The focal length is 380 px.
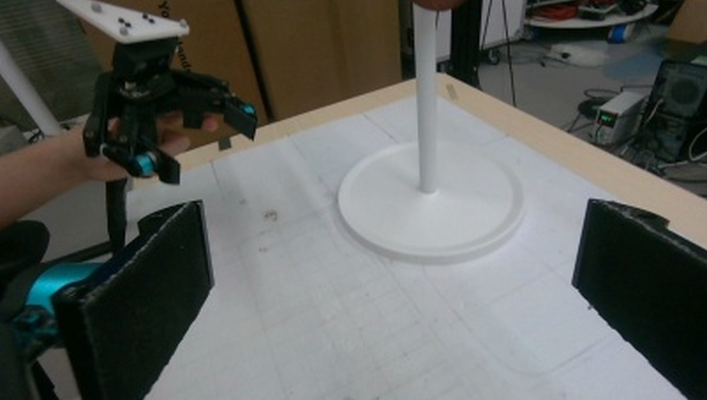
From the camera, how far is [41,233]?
0.426 metres

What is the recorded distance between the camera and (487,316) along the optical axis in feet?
1.038

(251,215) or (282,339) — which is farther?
(251,215)

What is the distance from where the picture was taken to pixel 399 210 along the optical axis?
1.373 feet

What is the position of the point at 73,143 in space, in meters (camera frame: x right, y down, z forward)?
(-0.265, -0.053, 0.357)

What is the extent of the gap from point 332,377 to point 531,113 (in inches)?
72.64

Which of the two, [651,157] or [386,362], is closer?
[386,362]

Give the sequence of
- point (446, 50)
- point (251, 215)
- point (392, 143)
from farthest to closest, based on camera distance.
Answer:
point (446, 50), point (392, 143), point (251, 215)

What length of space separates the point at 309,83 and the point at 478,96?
1381 millimetres

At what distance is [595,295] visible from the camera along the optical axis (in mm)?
84

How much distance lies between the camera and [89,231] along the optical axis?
1525mm

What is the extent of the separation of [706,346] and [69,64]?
122.75 inches

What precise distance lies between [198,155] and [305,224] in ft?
0.944

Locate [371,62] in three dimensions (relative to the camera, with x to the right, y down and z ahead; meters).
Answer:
(0.093, -0.725, 2.017)

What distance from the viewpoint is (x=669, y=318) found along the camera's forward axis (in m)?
0.068

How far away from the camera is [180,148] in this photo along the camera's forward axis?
0.387 m

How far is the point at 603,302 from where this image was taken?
0.268ft

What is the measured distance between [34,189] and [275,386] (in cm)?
30.7

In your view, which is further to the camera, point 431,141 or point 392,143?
point 392,143

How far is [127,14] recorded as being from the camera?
0.302m

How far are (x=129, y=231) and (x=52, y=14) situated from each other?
2.574 m

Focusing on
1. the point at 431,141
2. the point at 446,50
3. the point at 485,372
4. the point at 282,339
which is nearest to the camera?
the point at 485,372

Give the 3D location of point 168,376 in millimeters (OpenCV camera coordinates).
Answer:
(-151, 144, 311)
